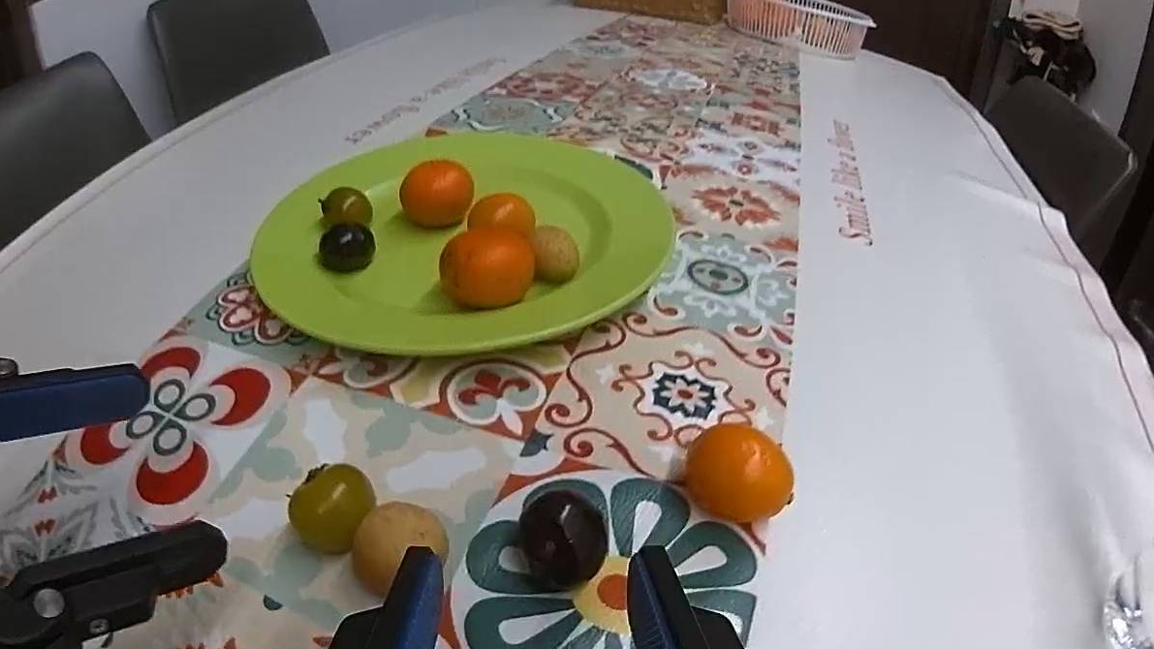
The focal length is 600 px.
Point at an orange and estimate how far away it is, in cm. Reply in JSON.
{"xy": [738, 471], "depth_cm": 18.0}
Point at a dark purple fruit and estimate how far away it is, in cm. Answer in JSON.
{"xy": [562, 539], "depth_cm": 16.6}
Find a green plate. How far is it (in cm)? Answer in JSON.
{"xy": [622, 219], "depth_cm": 30.1}
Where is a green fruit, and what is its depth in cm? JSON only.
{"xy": [329, 507], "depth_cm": 17.1}
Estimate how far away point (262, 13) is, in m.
0.902
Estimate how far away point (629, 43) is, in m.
0.670
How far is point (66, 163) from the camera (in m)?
0.616
